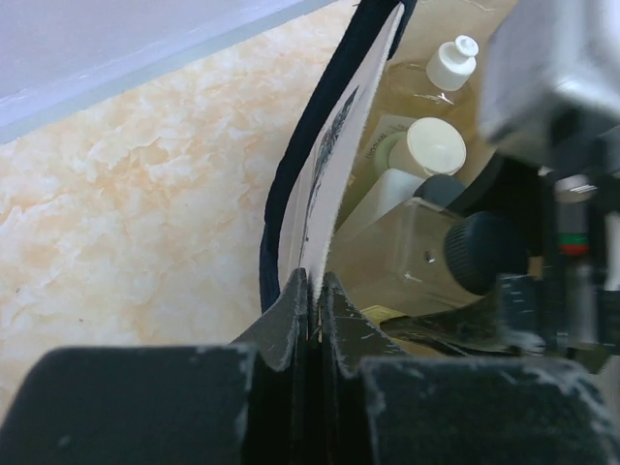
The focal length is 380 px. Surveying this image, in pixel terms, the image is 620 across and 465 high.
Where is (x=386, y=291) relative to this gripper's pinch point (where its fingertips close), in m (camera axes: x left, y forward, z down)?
(-0.032, 0.026, 0.008)

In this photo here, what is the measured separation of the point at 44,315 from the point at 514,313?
0.357m

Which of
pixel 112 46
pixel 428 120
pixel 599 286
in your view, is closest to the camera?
pixel 599 286

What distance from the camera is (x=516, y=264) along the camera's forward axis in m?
0.146

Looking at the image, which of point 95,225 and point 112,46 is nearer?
point 95,225

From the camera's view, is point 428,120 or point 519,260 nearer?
point 519,260

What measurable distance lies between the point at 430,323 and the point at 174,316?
0.810 ft

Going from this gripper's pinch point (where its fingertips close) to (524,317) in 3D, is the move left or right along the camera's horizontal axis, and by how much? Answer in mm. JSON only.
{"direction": "right", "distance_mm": 63}

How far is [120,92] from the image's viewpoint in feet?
1.313

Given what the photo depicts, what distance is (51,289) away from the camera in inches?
12.80

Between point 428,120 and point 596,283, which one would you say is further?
point 428,120

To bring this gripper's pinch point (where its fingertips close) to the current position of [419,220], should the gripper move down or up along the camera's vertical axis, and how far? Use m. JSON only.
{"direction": "up", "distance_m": 0.025}

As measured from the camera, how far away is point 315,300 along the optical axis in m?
0.111

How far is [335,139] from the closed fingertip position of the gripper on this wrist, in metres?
0.060

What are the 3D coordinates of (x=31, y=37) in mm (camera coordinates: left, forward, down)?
(256, 338, -177)

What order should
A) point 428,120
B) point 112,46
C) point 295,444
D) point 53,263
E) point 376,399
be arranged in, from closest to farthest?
point 376,399 < point 295,444 < point 428,120 < point 53,263 < point 112,46

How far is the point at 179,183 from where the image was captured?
0.381m

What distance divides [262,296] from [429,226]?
0.217 metres

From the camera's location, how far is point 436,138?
269 millimetres

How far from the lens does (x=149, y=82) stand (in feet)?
1.351

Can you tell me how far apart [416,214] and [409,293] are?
3.5 cm

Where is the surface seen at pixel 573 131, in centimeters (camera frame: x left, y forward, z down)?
(-5.1, 7.3, -2.0)

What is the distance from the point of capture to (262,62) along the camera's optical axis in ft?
1.488

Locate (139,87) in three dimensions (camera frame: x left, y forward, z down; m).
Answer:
(0.191, 0.407, -0.158)

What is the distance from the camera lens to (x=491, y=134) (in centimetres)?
8.3

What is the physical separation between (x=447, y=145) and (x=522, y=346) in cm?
18.4

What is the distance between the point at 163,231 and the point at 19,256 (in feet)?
0.395
